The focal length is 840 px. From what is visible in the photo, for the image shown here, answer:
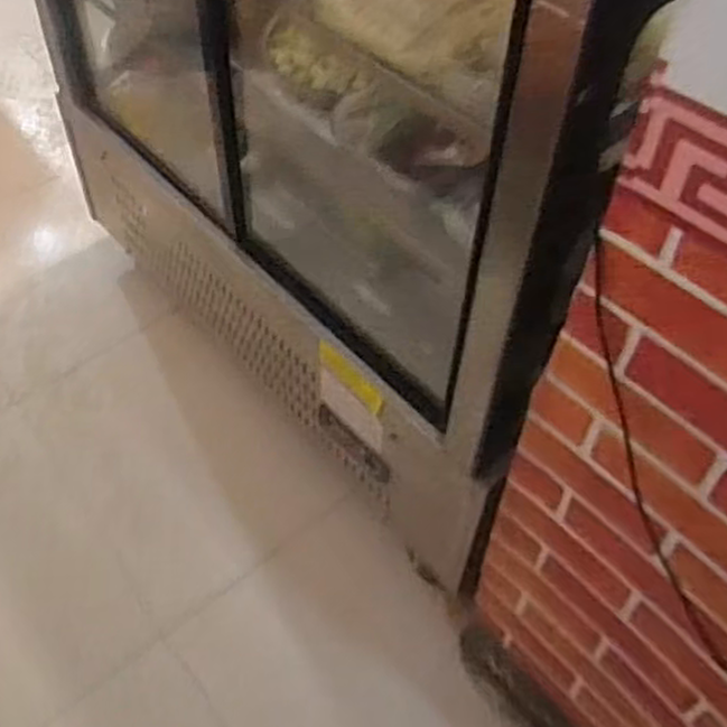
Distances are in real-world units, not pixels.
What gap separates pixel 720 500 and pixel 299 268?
922 millimetres

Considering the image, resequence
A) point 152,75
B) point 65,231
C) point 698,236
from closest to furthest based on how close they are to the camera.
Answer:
point 698,236
point 152,75
point 65,231

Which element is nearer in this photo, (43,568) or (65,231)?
(43,568)

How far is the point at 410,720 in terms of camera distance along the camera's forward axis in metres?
1.368

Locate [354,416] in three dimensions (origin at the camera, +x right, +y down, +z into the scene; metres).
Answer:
(-0.021, 0.091, 1.580)

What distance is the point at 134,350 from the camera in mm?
1654

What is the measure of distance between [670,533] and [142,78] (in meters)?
1.218

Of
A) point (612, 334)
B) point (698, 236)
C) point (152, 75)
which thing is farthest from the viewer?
point (152, 75)

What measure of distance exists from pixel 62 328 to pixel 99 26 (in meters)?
0.632

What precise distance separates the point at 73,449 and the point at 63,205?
2.264 feet

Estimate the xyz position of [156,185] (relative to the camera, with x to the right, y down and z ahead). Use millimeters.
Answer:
(-424, -364, 1650)

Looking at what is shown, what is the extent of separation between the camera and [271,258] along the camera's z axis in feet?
5.159

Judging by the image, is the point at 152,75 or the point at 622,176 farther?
the point at 152,75

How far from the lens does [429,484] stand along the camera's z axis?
57.96 inches

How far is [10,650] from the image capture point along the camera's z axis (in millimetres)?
1406

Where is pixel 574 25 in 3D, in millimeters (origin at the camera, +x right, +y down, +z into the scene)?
(160, -258, 626)

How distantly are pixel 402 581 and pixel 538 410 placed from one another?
67.6 centimetres

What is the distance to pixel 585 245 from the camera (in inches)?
31.00

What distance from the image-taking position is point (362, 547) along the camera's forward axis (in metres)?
1.594

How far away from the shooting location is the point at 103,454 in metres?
1.544

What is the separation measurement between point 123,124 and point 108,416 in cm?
57.4

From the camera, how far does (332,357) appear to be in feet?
5.297
